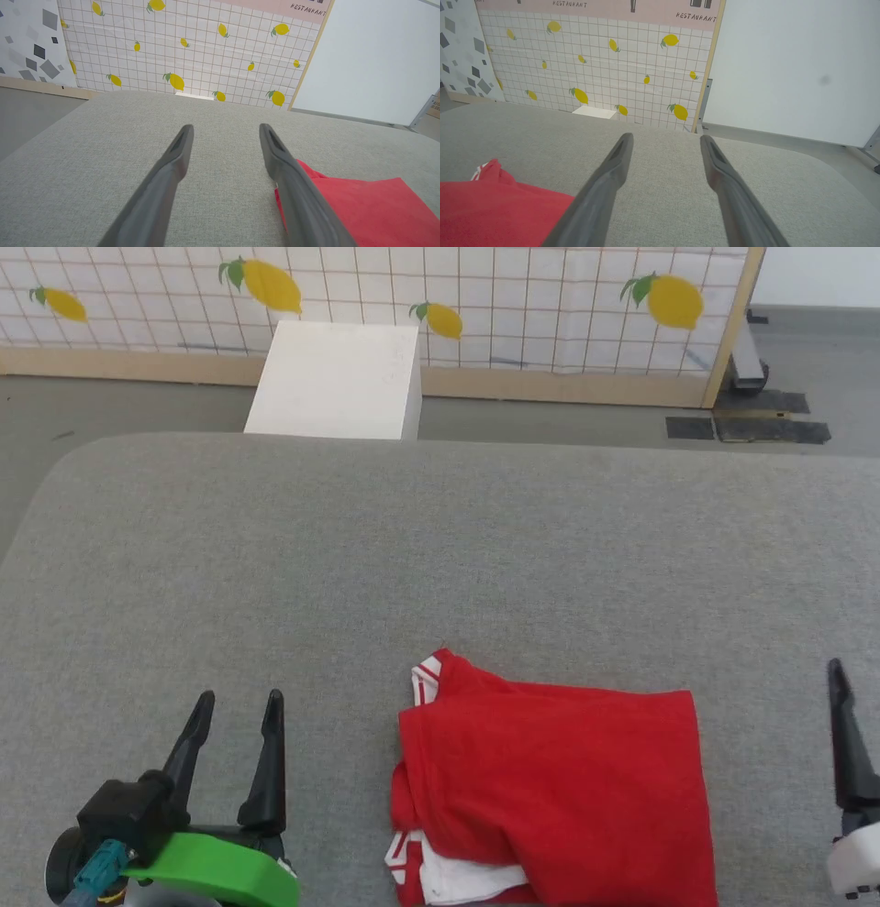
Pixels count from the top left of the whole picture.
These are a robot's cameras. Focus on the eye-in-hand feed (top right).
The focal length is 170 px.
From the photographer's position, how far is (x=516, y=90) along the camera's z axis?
1.07m

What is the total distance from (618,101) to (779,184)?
33.42 inches

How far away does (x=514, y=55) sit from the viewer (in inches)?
37.38

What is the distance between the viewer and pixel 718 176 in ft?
0.26

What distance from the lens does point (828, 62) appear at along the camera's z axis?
878 mm

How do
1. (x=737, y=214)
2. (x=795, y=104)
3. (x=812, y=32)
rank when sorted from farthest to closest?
1. (x=795, y=104)
2. (x=812, y=32)
3. (x=737, y=214)

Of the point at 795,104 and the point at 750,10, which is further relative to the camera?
the point at 795,104

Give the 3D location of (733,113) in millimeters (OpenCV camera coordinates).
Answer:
(471, -59, 1092)

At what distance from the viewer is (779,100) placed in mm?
1007

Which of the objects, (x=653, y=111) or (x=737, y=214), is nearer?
(x=737, y=214)

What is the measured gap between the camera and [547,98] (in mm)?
1054

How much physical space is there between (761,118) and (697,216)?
1.04 meters

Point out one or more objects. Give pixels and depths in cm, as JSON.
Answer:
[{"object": "garment", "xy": [492, 206], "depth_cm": 19.0}]

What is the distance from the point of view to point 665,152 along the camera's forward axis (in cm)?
36.5

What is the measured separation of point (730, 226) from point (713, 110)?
1093 mm

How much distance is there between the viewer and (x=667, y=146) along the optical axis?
38.7cm

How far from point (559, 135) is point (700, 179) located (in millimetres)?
310

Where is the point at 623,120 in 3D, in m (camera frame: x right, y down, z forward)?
(-0.221, -0.014, 1.025)
